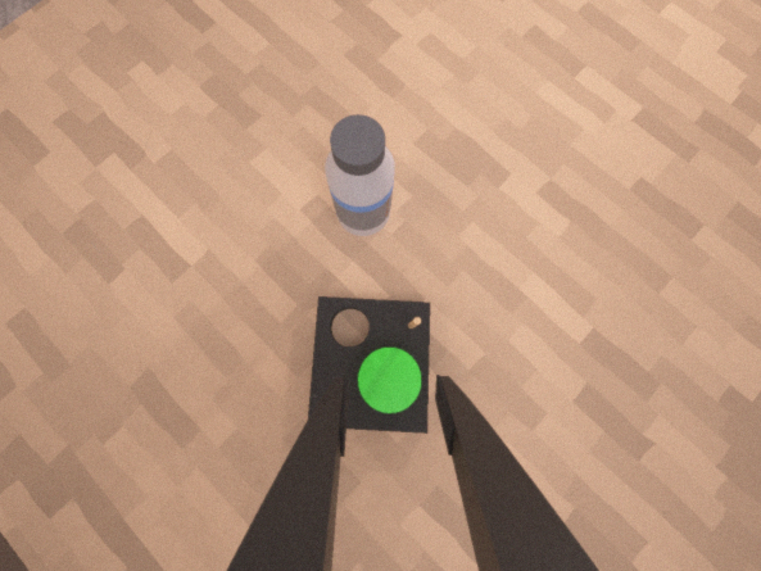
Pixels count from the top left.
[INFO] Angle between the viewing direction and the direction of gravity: 10 deg
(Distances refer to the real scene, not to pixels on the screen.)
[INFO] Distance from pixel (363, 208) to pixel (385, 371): 10.6 cm
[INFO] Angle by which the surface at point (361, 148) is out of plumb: 90 deg
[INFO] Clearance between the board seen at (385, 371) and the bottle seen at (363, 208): 5.1 cm
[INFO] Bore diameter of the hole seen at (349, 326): 2.8 cm
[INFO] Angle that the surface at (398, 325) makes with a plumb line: 90 deg
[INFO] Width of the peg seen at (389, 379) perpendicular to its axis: 4.1 cm
